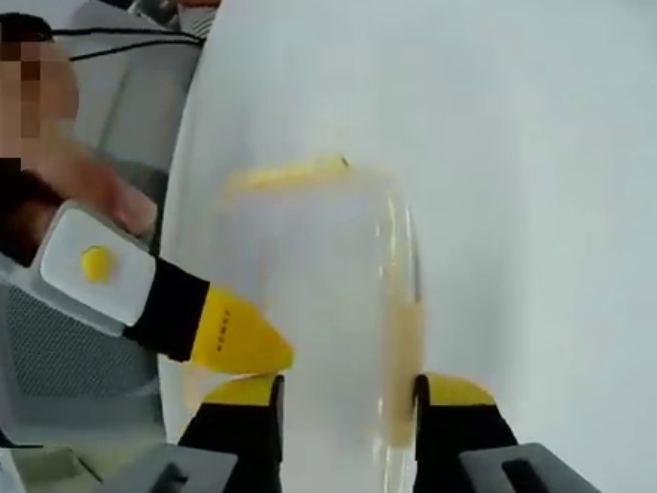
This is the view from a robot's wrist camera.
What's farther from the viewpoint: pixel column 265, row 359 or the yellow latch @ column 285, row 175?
The yellow latch @ column 285, row 175.
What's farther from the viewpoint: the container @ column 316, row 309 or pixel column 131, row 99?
Pixel column 131, row 99.
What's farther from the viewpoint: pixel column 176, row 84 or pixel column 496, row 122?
Pixel column 176, row 84.
